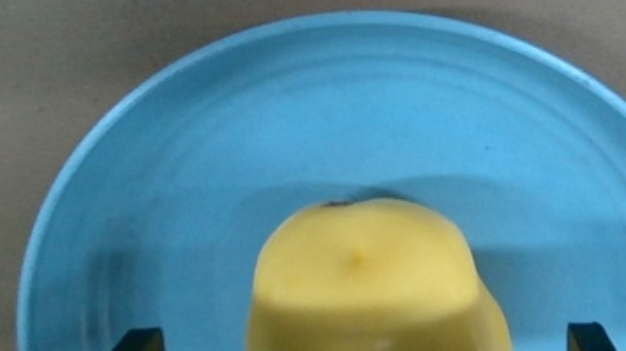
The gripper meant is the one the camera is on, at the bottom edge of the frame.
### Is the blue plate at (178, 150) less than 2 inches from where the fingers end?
no

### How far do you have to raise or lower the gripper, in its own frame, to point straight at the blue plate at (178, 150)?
1.7 inches up

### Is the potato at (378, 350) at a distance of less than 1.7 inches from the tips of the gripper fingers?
yes

